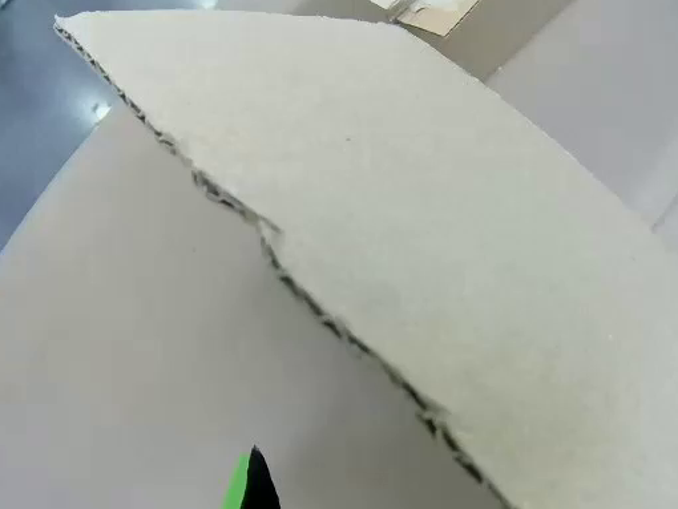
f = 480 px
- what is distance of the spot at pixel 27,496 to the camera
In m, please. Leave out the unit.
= 0.283
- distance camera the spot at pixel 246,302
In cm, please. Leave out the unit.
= 26.6
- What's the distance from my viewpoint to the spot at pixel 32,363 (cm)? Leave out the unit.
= 29.9
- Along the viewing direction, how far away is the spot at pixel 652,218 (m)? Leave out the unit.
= 0.222
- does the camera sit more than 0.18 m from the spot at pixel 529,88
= yes
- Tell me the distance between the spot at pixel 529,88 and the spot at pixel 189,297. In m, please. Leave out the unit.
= 0.234
